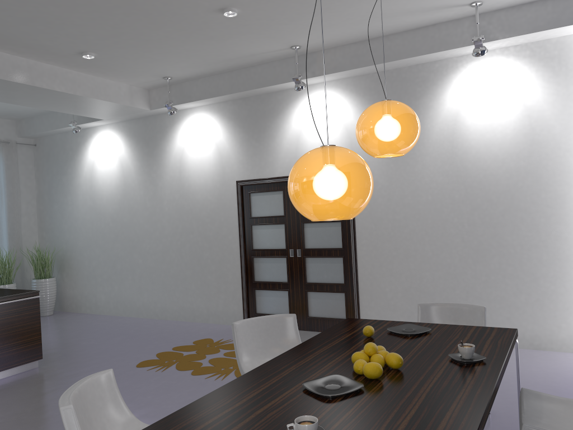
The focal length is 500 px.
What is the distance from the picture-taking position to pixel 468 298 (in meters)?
5.52

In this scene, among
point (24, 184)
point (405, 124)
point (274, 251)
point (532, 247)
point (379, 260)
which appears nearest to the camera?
point (405, 124)

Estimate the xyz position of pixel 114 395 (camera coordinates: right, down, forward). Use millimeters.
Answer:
(-887, 930, 2558)

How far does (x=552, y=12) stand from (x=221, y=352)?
194 inches

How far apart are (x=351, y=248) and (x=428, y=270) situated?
98 cm

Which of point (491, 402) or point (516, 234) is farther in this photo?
point (516, 234)

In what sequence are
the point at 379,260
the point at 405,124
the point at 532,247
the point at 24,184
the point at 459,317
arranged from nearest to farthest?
the point at 405,124 → the point at 459,317 → the point at 532,247 → the point at 379,260 → the point at 24,184

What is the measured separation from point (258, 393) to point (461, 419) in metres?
0.85

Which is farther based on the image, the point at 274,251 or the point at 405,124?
the point at 274,251

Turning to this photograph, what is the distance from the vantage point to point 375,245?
6.03 m

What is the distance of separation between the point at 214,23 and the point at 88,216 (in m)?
4.91

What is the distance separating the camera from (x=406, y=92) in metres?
5.79

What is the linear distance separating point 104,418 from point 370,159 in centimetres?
440

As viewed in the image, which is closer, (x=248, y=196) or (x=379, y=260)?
(x=379, y=260)

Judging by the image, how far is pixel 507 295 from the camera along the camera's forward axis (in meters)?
5.31

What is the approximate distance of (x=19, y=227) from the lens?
8.89 meters

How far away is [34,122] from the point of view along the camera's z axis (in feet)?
28.7

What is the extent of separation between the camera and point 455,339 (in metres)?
2.88

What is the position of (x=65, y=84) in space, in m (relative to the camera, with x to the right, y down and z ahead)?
(-2.74, -1.62, 6.14)

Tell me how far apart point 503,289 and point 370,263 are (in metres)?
1.52

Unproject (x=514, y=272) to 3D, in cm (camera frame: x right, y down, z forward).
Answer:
(242, 61, 527)

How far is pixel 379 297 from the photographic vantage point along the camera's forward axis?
6.02m

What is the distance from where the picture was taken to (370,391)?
2.13 meters
